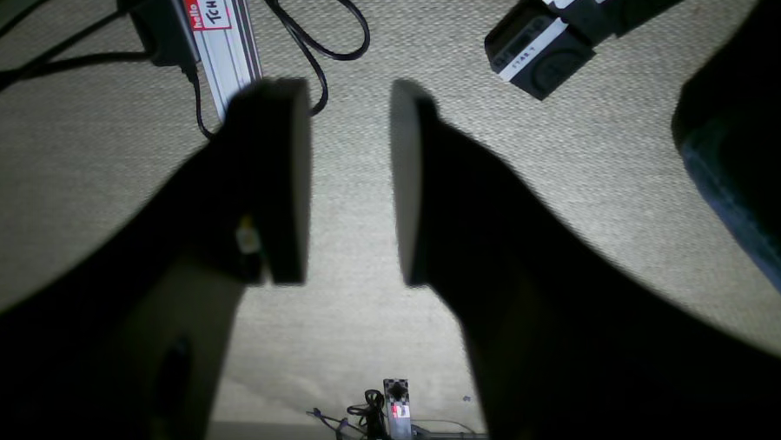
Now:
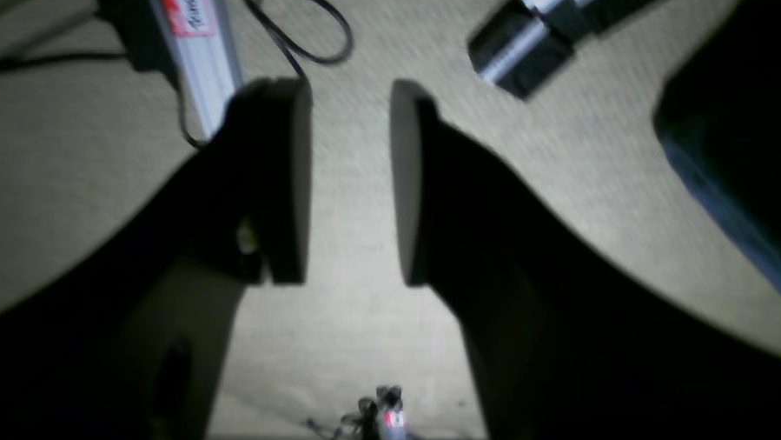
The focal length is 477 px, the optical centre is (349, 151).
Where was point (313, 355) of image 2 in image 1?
[322, 346]
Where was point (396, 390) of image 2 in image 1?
[402, 384]
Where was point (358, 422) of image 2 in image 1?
[364, 413]
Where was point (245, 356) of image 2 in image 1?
[254, 347]
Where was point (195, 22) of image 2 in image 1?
[212, 15]
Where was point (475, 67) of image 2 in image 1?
[492, 64]
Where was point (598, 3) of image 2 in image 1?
[618, 0]
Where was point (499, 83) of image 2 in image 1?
[515, 81]
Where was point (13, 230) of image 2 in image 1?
[30, 217]
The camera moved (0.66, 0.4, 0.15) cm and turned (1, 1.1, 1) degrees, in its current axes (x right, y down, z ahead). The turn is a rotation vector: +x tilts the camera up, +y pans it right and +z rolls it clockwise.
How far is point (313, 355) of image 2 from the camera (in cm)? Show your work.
In image 1: (322, 346)
Lens distortion: small
Without the rotation = (322, 346) rotated by (-1, -1.1, -1) degrees = (316, 357)
Shift in x = 316 - 313 = 3 px, too small to triangulate
Depth ~ 115.8 cm
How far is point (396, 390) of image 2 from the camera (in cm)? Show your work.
In image 1: (402, 384)
Lens distortion: small
Without the rotation = (402, 384) rotated by (-1, -1.1, -1) degrees = (397, 393)
Shift in y = 393 - 390 = 3 px, too small to triangulate
Depth ~ 125.9 cm
